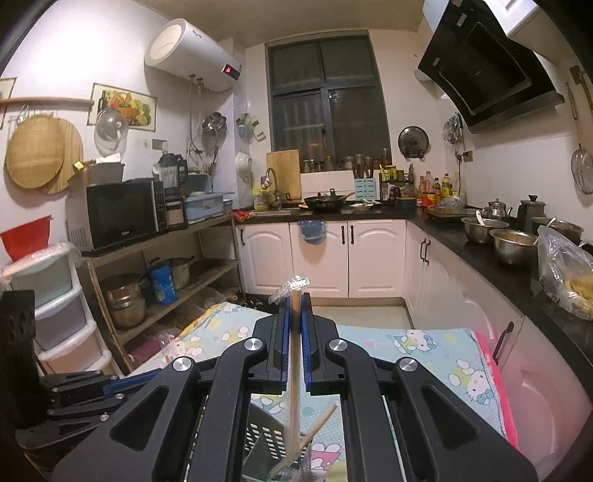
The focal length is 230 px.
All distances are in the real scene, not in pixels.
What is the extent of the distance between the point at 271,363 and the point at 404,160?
2120mm

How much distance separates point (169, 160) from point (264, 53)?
1.791 m

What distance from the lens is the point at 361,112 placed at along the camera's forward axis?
1857 millimetres

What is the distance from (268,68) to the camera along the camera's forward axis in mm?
1880

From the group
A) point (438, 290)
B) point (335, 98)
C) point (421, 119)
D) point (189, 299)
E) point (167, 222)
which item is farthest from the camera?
point (335, 98)

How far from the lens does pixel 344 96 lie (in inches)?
73.65

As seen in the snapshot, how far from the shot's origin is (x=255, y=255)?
5.698 ft

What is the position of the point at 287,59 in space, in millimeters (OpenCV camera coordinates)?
(-84, -2045, 1903)

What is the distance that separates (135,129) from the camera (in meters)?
1.084

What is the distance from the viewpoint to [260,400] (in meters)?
0.347

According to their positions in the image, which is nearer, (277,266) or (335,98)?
(277,266)

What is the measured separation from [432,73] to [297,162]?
4.641 feet

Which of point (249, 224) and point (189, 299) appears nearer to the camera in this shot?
point (189, 299)

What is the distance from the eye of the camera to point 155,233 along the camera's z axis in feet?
3.240

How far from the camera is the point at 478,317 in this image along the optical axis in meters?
0.466

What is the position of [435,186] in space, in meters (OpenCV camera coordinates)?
(1.097, -0.449, 1.485)

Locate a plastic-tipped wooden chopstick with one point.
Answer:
(295, 370)

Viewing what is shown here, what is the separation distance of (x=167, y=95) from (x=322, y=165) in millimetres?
1521

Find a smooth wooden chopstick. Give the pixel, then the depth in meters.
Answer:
[294,400], 0.101 meters
